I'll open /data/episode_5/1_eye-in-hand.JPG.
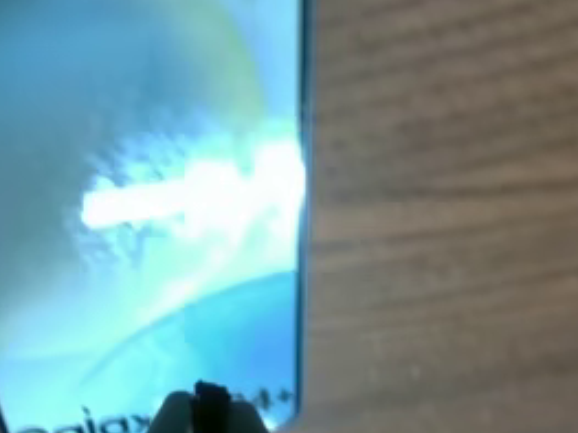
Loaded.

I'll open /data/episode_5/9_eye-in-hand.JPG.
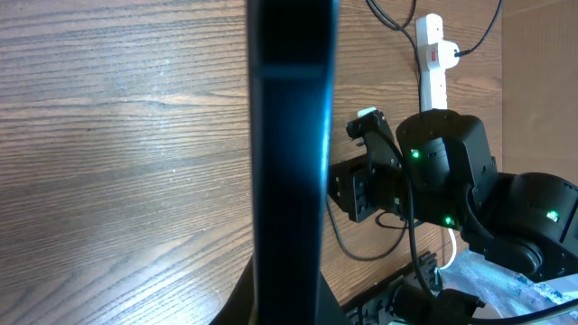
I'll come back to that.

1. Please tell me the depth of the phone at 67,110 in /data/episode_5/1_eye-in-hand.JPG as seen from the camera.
roughly 0.120 m
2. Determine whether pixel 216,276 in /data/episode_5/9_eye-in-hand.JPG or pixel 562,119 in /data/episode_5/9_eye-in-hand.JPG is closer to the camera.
pixel 216,276 in /data/episode_5/9_eye-in-hand.JPG
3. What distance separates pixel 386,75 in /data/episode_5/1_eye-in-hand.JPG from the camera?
roughly 0.145 m
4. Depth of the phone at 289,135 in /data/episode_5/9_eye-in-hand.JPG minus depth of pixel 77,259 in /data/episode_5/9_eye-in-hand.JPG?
roughly -0.231 m
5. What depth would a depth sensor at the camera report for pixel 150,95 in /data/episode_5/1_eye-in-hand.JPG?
roughly 0.123 m
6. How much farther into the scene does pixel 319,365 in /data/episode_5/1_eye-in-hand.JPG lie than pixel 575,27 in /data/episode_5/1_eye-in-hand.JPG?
roughly 0.046 m
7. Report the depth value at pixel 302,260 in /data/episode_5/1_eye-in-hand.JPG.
roughly 0.158 m
